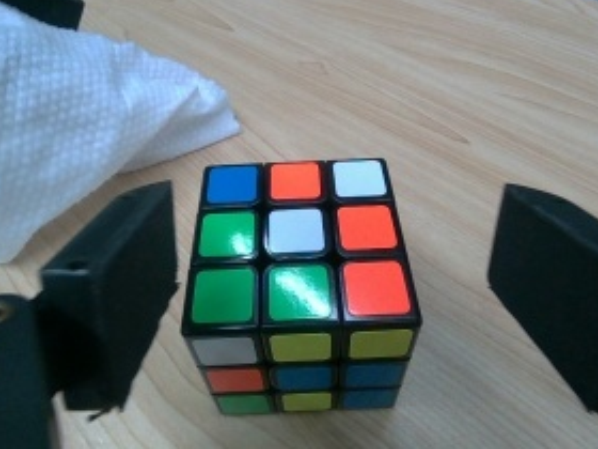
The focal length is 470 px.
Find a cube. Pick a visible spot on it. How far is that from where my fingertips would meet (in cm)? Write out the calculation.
Where the fingertips would meet: at (324, 219), depth ≈ 11.2 cm
Cube: at (300, 279), depth ≈ 11.4 cm
Forward = object depth − fingertip depth = 11.4 − 11.2 = 0.2 cm
Right of the fingertips ≈ -0.6 cm
Down from the fingertips ≈ 1.5 cm
Total distance = √(forward² + right² + down²) = √(0.2² + (-0.6)² + 1.5²) = 1.6 cm
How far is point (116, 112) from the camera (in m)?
0.185
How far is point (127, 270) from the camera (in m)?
0.073
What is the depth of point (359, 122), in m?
0.242
